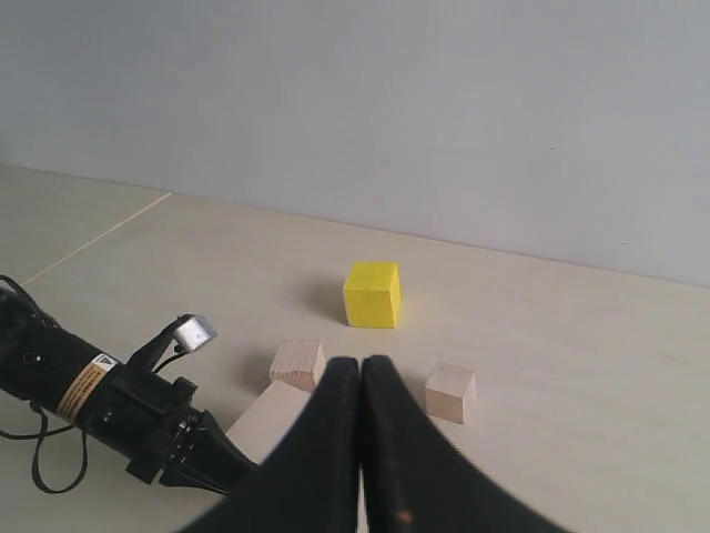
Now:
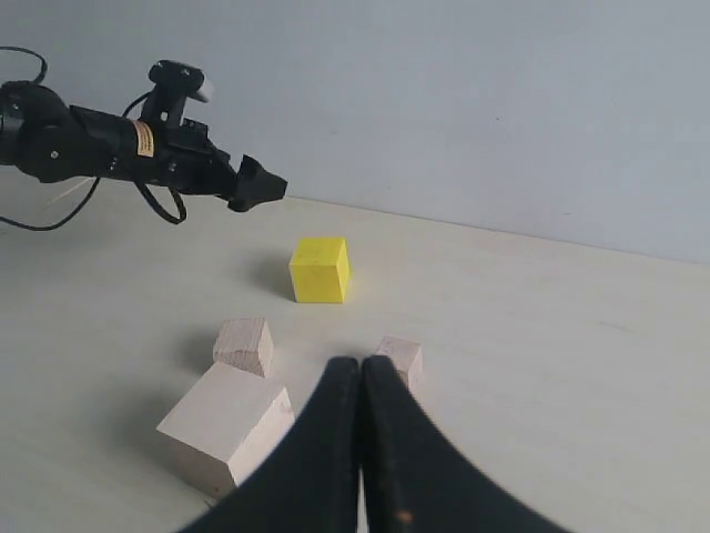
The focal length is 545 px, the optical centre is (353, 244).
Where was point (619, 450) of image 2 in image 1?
[684, 486]
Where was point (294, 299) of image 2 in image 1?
[347, 323]
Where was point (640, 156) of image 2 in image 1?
[702, 185]
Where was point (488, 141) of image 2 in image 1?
[543, 170]
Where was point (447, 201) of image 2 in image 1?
[500, 229]
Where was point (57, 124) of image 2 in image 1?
moved
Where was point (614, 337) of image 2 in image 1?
[676, 370]
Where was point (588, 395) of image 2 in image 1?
[650, 429]
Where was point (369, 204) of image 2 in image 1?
[421, 231]
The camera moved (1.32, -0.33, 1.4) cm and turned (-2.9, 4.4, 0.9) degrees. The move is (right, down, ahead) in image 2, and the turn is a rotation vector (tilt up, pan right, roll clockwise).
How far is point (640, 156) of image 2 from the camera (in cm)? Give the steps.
In image 1: (702, 185)
Lens distortion: small
Corrected for the turn = (702, 185) rotated by (2.9, -4.4, -0.9) degrees = (647, 155)
Shift in x = 647 - 640 = 7 px, too small to triangulate
Depth: about 61.0 cm
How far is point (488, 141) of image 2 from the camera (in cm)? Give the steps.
In image 1: (543, 170)
Lens distortion: small
Corrected for the turn = (543, 170) rotated by (2.9, -4.4, -0.9) degrees = (497, 141)
Shift in x = 497 - 488 = 9 px, too small to triangulate
Depth: about 67.9 cm
